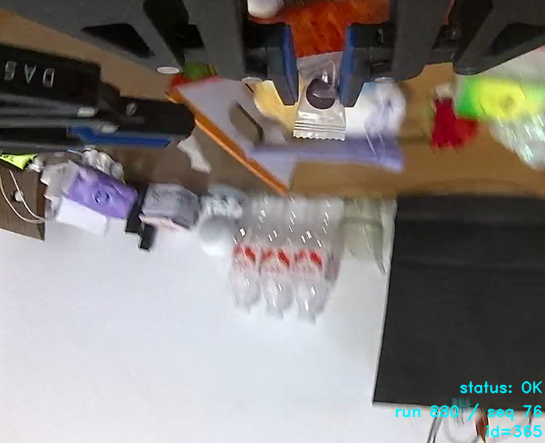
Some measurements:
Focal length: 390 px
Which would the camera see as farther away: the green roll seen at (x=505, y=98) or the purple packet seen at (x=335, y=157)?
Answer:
The purple packet.
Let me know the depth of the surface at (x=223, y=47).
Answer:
8.2 cm.
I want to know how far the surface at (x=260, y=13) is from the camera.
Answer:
26.6 cm.
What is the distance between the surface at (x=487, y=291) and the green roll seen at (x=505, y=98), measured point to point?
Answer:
31.5 cm.
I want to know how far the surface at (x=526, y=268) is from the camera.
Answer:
42.5 cm.
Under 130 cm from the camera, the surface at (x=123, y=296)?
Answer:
Yes.
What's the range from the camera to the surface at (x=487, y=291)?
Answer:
44.5 cm.
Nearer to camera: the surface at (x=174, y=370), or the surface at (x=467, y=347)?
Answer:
The surface at (x=467, y=347).
